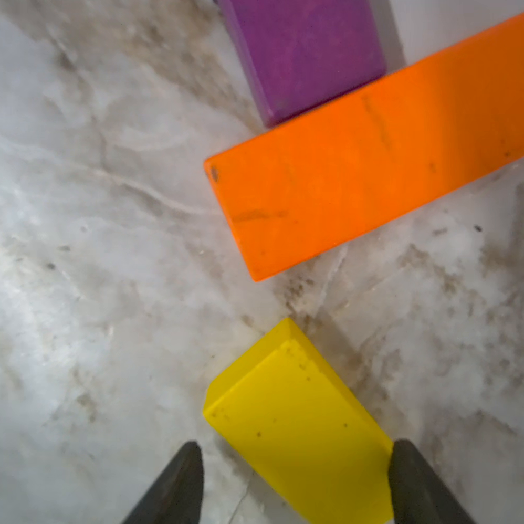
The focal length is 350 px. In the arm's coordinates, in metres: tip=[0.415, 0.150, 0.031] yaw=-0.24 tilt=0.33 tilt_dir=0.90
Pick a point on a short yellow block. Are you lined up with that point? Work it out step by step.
Short yellow block: at (304, 432)
Going straight down, the gripper lands at: (300, 460)
Gap right in the picture ≈ 0.001 m
Gap up in the picture ≈ 0.010 m
Picture right, in the arm's axes = (cos(yaw), sin(yaw)) = (cos(-0.24), sin(-0.24)) = (0.971, -0.238)
Picture up, in the arm's axes = (-sin(yaw), cos(yaw)) = (0.238, 0.971)
Move = gap right · picture right + gap up · picture up = 0.001 · (0.971, -0.238) + 0.010 · (0.238, 0.971) = (0.003, 0.009) m
New position = tip + move = (0.415, 0.150) + (0.003, 0.009) = (0.418, 0.159) m
Length of the move = √(0.003² + 0.009²) = 0.009 m
Lined up (within 0.02 m)? 0.009 < 0.02, so yes
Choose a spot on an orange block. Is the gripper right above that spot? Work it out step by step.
Orange block: at (396, 136)
Going straight down, the gripper lands at: (300, 460)
Gap right in the picture ≈ 0.021 m
Gap up in the picture ≈ 0.078 m
Picture right, in the arm's axes = (cos(yaw), sin(yaw)) = (cos(-0.24), sin(-0.24)) = (0.971, -0.238)
Picture up, in the arm's axes = (-sin(yaw), cos(yaw)) = (0.238, 0.971)
Move = gap right · picture right + gap up · picture up = 0.021 · (0.971, -0.238) + 0.078 · (0.238, 0.971) = (0.039, 0.071) m
New position = tip + move = (0.415, 0.150) + (0.039, 0.071) = (0.454, 0.221) m
Length of the move = √(0.039² + 0.071²) = 0.081 m
Lined up (within 0.02 m)? 0.081 ≥ 0.02, so no
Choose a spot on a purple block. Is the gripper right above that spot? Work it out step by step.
Purple block: at (299, 28)
Going straight down, the gripper lands at: (300, 460)
Gap right in the picture ≈ -0.001 m
Gap up in the picture ≈ 0.098 m
Picture right, in the arm's axes = (cos(yaw), sin(yaw)) = (cos(-0.24), sin(-0.24)) = (0.971, -0.238)
Picture up, in the arm's axes = (-sin(yaw), cos(yaw)) = (0.238, 0.971)
Move = gap right · picture right + gap up · picture up = -0.001 · (0.971, -0.238) + 0.098 · (0.238, 0.971) = (0.022, 0.095) m
New position = tip + move = (0.415, 0.150) + (0.022, 0.095) = (0.437, 0.245) m
Length of the move = √(0.022² + 0.095²) = 0.098 m
Lined up (within 0.02 m)? 0.098 ≥ 0.02, so no
